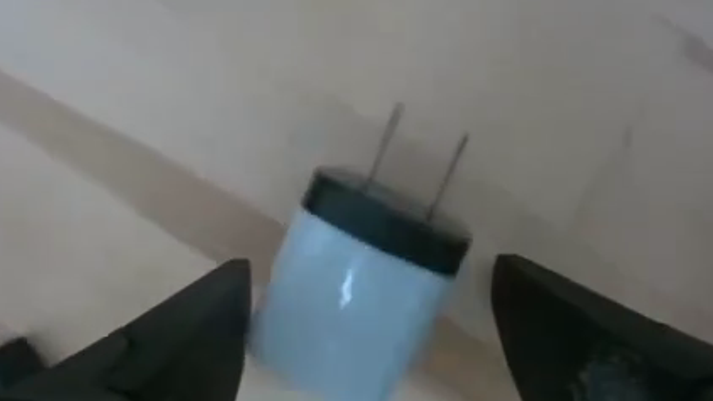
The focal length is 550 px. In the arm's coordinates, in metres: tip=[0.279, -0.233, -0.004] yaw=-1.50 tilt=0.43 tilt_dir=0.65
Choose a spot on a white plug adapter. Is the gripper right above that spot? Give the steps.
White plug adapter: at (362, 305)
Spot straight below the gripper: (378, 281)
Error right in the image ≈ 0.000 m
Error up in the image ≈ 0.000 m
Image right, in the arm's axes = (cos(yaw), sin(yaw)) = (cos(-1.50), sin(-1.50)) = (0.071, -0.997)
Image up, in the arm's axes = (-sin(yaw), cos(yaw)) = (0.997, 0.071)
Move = error right * image right + error up * image up = 0.000 * (0.071, -0.997) + 0.000 * (0.997, 0.071) = (0.000, 0.000) m
Goal = tip + move = (0.279, -0.233) + (0.000, 0.000) = (0.279, -0.233) m
Distance to move = sqrt(0.000^2 + 0.000^2) = 0.000 m
Lined up (within 0.02 m)? 0.000 < 0.02, so yes
